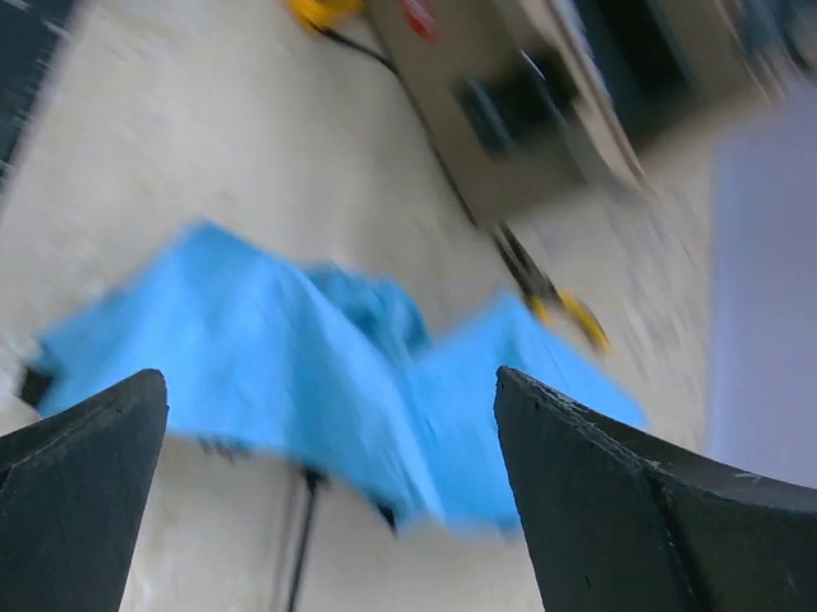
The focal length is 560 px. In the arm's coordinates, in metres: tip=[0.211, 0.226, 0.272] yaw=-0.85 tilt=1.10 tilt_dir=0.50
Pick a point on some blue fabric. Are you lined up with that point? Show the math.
Blue fabric: pixel (310, 375)
Where the gripper would land, going straight down: (215, 428)
Offset right in the picture ≈ 0.045 m
Offset up in the picture ≈ 0.028 m
Picture right, in the arm's axes = (cos(yaw), sin(yaw)) = (cos(-0.85), sin(-0.85)) = (0.660, -0.751)
Picture up, in the arm's axes = (-sin(yaw), cos(yaw)) = (0.751, 0.660)
Move = offset right * picture right + offset up * picture up = 0.045 * (0.660, -0.751) + 0.028 * (0.751, 0.660) = (0.051, -0.015) m
New position = tip + move = (0.211, 0.226) + (0.051, -0.015) = (0.262, 0.211) m
Distance to move = sqrt(0.051^2 + (-0.015)^2) = 0.053 m
Lined up (within 0.02 m)? 0.053 >= 0.02, so no
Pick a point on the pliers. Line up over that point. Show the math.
Pliers: pixel (544, 298)
Where the gripper would land, going straight down: (215, 428)
Offset right in the picture ≈ 0.325 m
Offset up in the picture ≈ 0.129 m
Picture right, in the arm's axes = (cos(yaw), sin(yaw)) = (cos(-0.85), sin(-0.85)) = (0.660, -0.751)
Picture up, in the arm's axes = (-sin(yaw), cos(yaw)) = (0.751, 0.660)
Move = offset right * picture right + offset up * picture up = 0.325 * (0.660, -0.751) + 0.129 * (0.751, 0.660) = (0.311, -0.159) m
New position = tip + move = (0.211, 0.226) + (0.311, -0.159) = (0.522, 0.067) m
Distance to move = sqrt(0.311^2 + (-0.159)^2) = 0.349 m
Already lined up (within 0.02 m)? 0.349 >= 0.02, so no
